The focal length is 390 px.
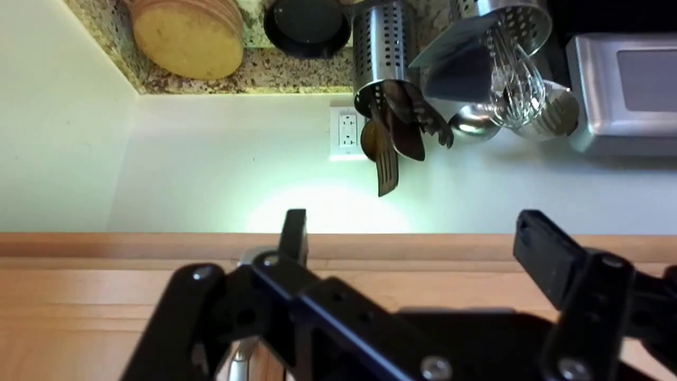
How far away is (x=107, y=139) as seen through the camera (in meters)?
0.69

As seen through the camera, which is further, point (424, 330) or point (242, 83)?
point (242, 83)

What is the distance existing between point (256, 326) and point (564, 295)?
100mm

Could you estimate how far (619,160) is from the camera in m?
0.68

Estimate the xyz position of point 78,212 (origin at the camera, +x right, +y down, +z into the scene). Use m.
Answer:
(-0.418, 0.034, 0.618)

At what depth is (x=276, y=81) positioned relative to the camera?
76.4 cm

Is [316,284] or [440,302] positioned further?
[440,302]

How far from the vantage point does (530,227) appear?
14.9 cm

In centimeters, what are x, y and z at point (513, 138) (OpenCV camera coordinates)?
(31.5, -9.6, 71.0)

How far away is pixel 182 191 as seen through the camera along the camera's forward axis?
69.9 cm

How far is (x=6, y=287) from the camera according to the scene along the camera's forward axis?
30.5 cm

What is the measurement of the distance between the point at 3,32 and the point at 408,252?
563 mm

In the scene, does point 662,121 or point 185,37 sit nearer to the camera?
point 662,121

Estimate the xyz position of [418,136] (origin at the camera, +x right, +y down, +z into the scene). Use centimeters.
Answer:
(11.9, -8.5, 59.6)

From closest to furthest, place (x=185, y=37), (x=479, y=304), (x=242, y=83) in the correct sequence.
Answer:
(x=479, y=304), (x=185, y=37), (x=242, y=83)

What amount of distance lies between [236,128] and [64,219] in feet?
1.03

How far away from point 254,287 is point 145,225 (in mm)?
652

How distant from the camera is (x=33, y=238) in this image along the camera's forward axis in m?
0.34

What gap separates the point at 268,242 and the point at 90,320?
145 mm

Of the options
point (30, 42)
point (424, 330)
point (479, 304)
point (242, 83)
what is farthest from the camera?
point (242, 83)

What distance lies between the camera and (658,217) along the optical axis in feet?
2.10

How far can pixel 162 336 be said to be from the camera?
8.4cm

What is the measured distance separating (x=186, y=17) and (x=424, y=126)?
41.6cm
